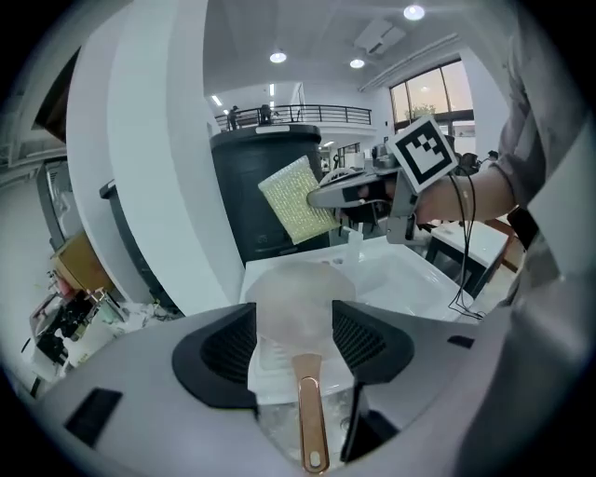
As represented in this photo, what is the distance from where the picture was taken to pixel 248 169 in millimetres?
527

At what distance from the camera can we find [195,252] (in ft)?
1.018

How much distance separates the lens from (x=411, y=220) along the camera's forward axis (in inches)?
6.55

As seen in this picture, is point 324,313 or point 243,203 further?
point 243,203

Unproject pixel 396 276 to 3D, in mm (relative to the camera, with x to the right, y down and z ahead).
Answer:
(414, 170, 506)

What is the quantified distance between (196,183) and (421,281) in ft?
2.570

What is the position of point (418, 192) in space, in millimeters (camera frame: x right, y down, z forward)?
(129, -46, 119)

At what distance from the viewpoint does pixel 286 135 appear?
48.5cm

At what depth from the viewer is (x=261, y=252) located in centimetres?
68.6

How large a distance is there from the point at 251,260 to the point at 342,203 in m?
0.613

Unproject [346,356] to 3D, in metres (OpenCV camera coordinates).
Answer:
(0.032, 0.079, 0.072)

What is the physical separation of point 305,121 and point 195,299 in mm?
6358

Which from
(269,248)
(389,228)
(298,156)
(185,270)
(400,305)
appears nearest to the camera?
(389,228)

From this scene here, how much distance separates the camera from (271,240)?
2.220ft

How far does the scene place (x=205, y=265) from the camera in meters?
0.330

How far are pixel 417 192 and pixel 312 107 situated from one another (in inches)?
258.74

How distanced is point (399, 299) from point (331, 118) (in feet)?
21.695

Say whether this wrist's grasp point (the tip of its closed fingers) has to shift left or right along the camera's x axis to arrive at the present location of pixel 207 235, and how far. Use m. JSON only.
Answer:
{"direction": "left", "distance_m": 0.256}

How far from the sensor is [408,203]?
13.3cm

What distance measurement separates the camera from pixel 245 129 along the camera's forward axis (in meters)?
0.417

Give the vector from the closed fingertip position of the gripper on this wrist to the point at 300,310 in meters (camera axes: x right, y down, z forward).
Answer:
(0.001, 0.175, 0.288)

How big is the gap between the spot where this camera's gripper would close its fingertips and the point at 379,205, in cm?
15.6

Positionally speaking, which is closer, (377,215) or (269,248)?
(377,215)

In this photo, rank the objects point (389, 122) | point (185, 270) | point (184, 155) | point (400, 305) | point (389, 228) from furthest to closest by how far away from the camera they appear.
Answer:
1. point (389, 122)
2. point (400, 305)
3. point (185, 270)
4. point (184, 155)
5. point (389, 228)

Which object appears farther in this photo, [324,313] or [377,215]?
[324,313]

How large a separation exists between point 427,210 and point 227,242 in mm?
550

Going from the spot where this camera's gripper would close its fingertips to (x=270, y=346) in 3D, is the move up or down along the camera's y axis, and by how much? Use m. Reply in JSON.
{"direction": "down", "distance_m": 0.232}
